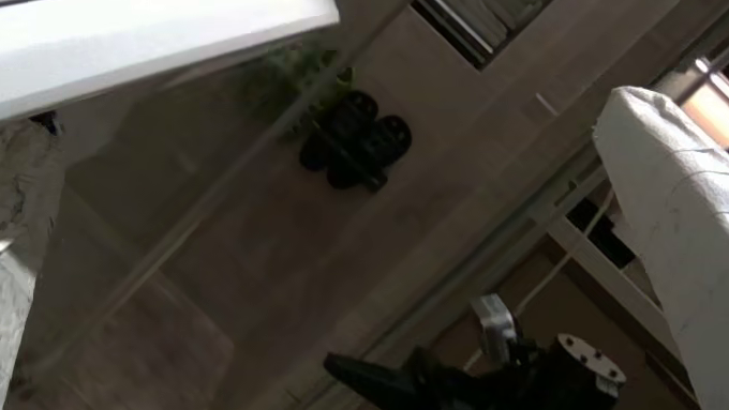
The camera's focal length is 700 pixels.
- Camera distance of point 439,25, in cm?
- 150.8 centimetres
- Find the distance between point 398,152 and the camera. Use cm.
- 155.2 centimetres
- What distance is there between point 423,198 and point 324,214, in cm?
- 22.5 centimetres
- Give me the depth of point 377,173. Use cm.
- 156.4 centimetres
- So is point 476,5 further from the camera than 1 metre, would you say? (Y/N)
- Y
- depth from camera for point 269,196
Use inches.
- 61.8 inches
